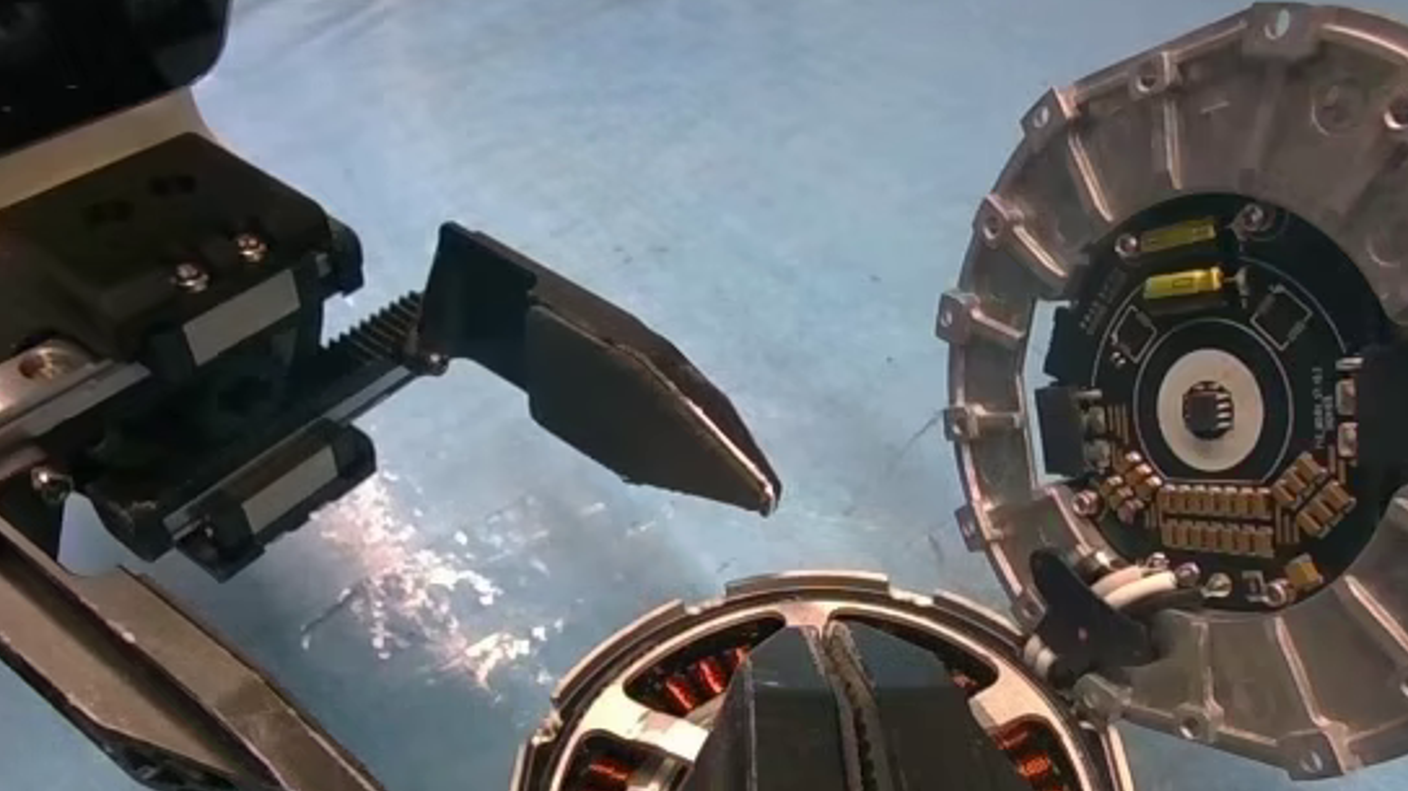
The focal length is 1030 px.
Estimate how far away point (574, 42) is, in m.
0.423
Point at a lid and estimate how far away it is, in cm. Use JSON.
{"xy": [1261, 527], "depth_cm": 12.9}
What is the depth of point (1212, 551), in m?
0.136
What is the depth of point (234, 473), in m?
0.163
